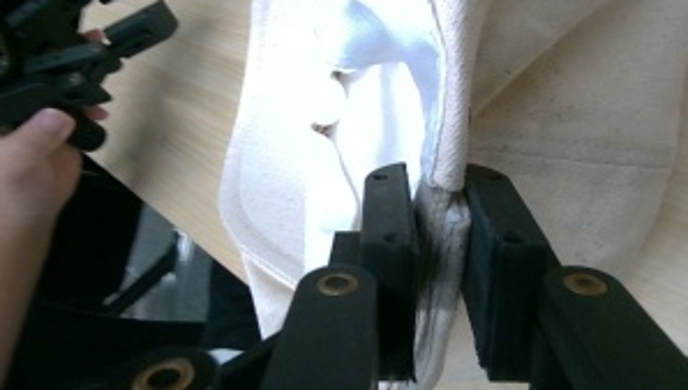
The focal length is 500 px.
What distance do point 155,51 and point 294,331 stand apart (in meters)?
0.404

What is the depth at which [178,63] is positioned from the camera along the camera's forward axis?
393 mm

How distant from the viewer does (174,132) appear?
1.300 ft

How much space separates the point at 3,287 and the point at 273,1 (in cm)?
30.1

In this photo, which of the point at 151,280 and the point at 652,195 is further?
the point at 151,280

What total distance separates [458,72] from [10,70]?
30.3cm

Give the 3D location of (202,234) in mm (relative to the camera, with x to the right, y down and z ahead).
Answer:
(-100, 28, 370)

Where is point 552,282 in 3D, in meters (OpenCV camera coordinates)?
(0.030, 0.013, 0.070)

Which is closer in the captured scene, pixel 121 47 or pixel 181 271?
pixel 121 47

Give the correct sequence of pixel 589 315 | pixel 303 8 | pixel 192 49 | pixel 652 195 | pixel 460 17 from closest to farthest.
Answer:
pixel 589 315
pixel 460 17
pixel 652 195
pixel 303 8
pixel 192 49

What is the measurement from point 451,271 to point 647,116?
103 millimetres

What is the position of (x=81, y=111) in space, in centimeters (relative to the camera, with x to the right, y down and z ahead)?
(-18.1, -5.8, 36.3)

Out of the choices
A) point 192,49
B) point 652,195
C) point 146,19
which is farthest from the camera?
point 192,49

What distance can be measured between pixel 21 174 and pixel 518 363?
0.346 metres

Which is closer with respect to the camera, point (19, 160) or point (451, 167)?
point (451, 167)

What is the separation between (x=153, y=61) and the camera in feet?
1.372

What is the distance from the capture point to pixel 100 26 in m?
0.485

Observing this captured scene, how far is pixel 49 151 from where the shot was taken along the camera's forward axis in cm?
32.8

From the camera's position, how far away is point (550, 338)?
0.067 metres

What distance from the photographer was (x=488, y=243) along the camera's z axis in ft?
0.252

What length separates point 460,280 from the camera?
91mm

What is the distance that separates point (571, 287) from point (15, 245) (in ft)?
1.359

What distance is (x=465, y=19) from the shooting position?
0.087m
